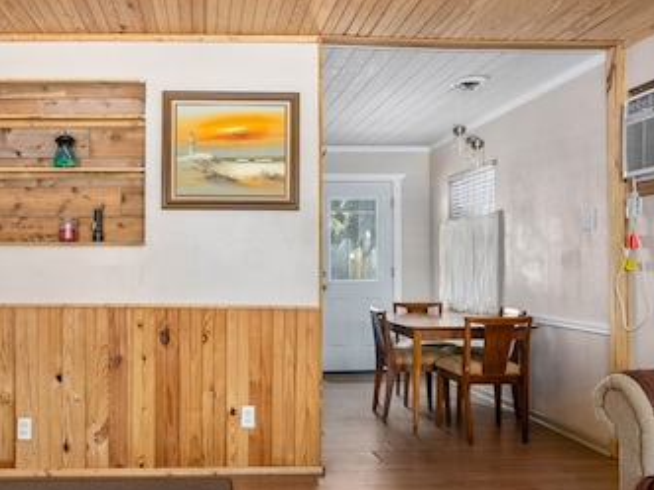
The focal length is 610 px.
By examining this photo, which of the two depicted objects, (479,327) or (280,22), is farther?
(479,327)

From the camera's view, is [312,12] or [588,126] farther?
[588,126]

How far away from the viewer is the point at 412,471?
3.64 metres

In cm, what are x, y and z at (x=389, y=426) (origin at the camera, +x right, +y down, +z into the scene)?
(42, 133, 462)

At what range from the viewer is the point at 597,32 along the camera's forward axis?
382 centimetres

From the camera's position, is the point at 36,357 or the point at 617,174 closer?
the point at 36,357

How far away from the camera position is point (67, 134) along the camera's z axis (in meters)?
3.48

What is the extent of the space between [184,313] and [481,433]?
7.74 ft

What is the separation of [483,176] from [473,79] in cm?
141

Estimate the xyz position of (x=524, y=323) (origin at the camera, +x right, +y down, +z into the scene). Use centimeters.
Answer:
(130, 54, 446)

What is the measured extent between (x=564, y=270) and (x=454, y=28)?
6.70 feet

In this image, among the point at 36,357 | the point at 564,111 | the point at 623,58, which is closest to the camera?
the point at 36,357

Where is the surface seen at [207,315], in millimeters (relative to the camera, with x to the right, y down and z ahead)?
(-694, 409, 3452)

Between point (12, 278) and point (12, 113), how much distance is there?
101cm

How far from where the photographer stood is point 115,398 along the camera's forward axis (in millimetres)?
3328

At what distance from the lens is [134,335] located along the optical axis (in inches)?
132

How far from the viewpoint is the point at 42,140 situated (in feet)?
11.4

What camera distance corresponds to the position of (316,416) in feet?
11.6

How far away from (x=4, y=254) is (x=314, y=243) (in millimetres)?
1790

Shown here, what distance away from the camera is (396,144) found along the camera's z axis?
7000mm

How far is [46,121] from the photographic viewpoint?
3358mm

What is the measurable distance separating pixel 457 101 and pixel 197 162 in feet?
8.89

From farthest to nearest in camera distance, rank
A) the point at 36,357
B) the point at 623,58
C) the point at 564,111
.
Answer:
1. the point at 564,111
2. the point at 623,58
3. the point at 36,357
